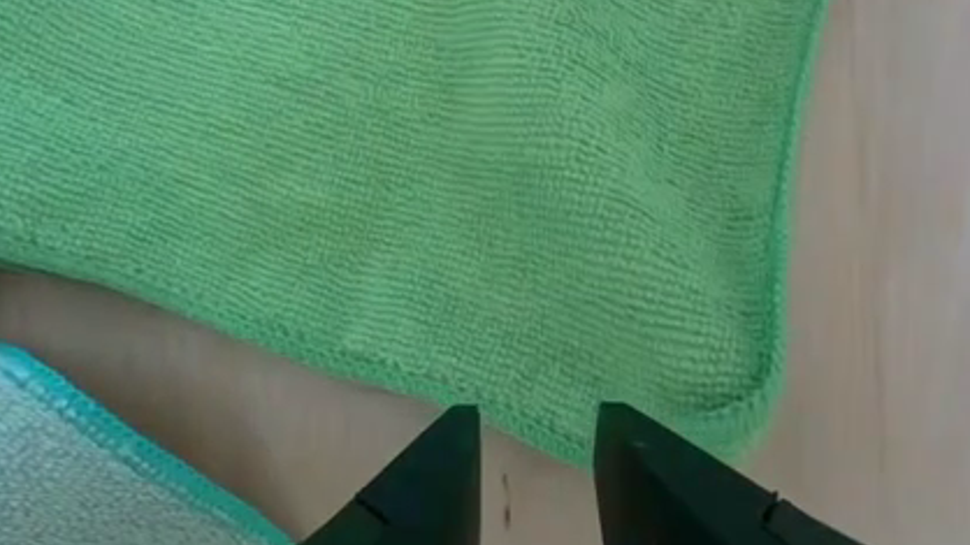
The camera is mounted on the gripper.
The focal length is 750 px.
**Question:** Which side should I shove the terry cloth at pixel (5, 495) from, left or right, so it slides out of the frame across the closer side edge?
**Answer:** right

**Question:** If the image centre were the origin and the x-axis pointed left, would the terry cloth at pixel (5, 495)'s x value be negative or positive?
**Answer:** positive

